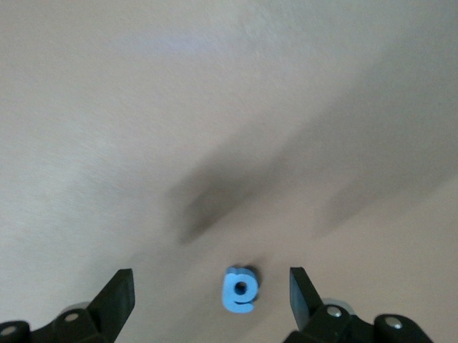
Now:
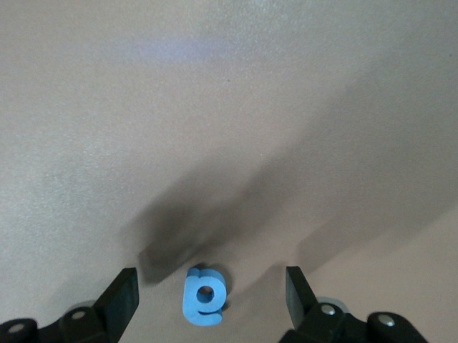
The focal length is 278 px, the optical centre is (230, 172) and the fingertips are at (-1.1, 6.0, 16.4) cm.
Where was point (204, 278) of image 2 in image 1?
[240, 275]
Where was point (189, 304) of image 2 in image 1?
[227, 295]
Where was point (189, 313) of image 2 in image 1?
[227, 303]
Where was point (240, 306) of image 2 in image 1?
[271, 291]
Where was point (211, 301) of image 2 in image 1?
[245, 293]
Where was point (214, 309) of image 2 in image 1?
[247, 300]
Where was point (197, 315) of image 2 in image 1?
[234, 304]
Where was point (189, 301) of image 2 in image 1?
[228, 294]
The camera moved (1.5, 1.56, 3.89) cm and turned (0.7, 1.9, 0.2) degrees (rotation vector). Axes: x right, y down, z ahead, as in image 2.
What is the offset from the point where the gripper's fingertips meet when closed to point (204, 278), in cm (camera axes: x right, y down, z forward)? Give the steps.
Match in image 1: (240, 275)
Lens distortion: small
Without the rotation = (240, 275) rotated by (-0.7, -1.9, -0.2) degrees = (231, 279)
Disparity in x = 231 - 204 = 27 px
Pixels from centre = 231 - 230 = 1 px
Depth = (focal length * move right - pixels from centre * move ahead) / disparity = (278 * 1.5 - 1 * 3.89) / 27 = (417 - 3.89) / 27 = 413.11 / 27 = 15.3 cm
Right of the camera = (x - centre x) * depth / focal length = (204 - 230) * 15.3 / 278 = -1.4 cm
Down from the camera = (y - centre y) * depth / focal length = (278 - 172) * 15.3 / 278 = 5.8 cm
From the fingertips = (right, down, depth) - fingertips = (-1.4, 5.8, 15.3) - (-1.1, 6.0, 16.4) = (-0.3, -0.2, -1.1) cm
Between the fingers? yes
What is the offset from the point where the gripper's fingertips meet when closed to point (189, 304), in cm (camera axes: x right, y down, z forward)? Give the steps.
Match in image 1: (227, 295)
Lens distortion: small
Without the rotation = (227, 295) rotated by (-0.7, -1.9, -0.2) degrees = (218, 299)
Disparity in x = 218 - 189 = 29 px
Pixels from centre = 218 - 230 = -12 px
Depth = (focal length * move right - pixels from centre * move ahead) / disparity = (278 * 1.5 - (-12) * 3.89) / 29 = (417 - (-46.68)) / 29 = 463.68 / 29 = 16.0 cm
Right of the camera = (x - centre x) * depth / focal length = (189 - 230) * 16.0 / 278 = -2.4 cm
Down from the camera = (y - centre y) * depth / focal length = (304 - 172) * 16.0 / 278 = 7.6 cm
From the fingertips = (right, down, depth) - fingertips = (-2.4, 7.6, 16.0) - (-1.1, 6.0, 16.4) = (-1.3, 1.6, -0.4) cm
Between the fingers? maybe
